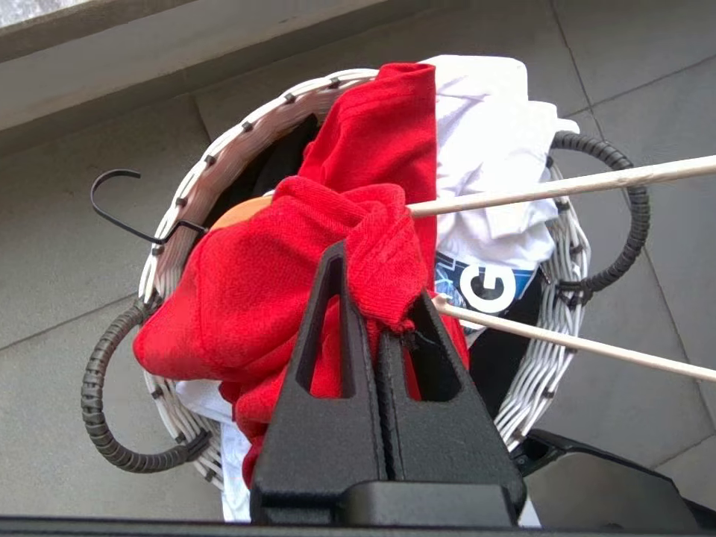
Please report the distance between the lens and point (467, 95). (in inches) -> Depth: 15 inches.
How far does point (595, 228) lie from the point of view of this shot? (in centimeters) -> I'd say 83 centimeters.
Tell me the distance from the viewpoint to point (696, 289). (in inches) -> Somewhere near 35 inches.
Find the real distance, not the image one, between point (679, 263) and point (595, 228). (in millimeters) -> 185 millimeters
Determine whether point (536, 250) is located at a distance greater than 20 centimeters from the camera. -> Yep
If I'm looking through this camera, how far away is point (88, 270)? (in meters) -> Maybe 0.66 meters.
